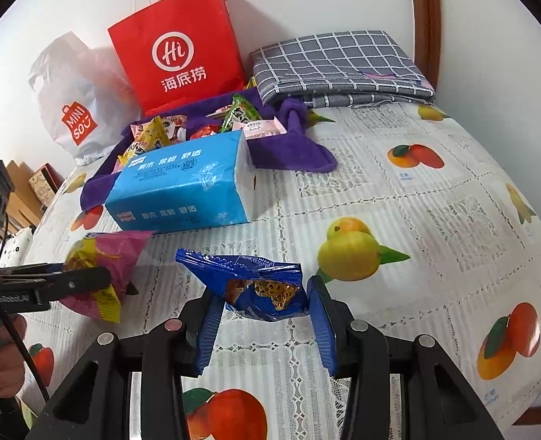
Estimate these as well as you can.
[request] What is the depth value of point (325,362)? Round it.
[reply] 0.07 meters
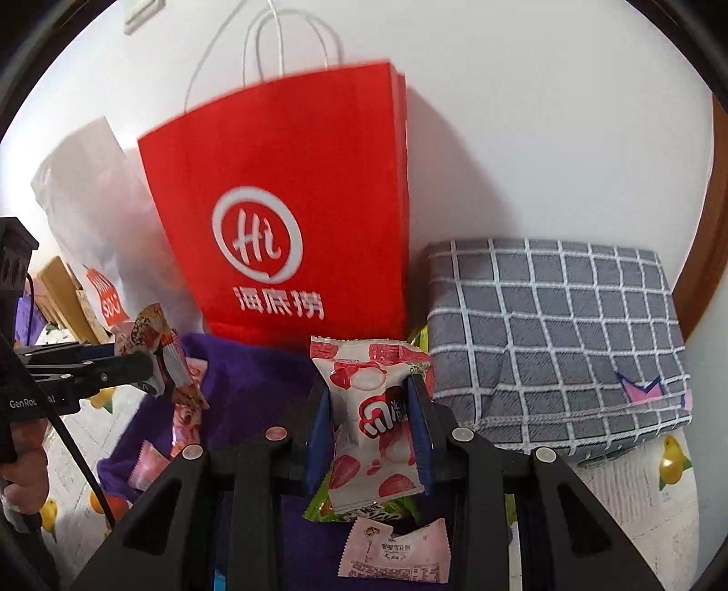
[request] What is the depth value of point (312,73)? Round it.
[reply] 0.12 meters
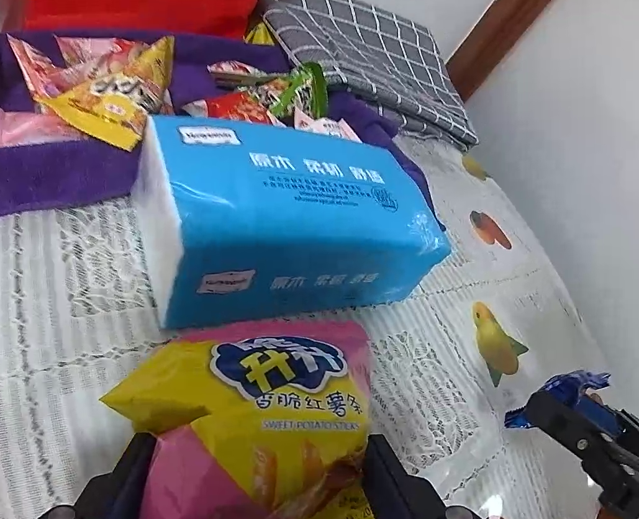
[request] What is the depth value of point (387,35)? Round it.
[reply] 0.50 meters
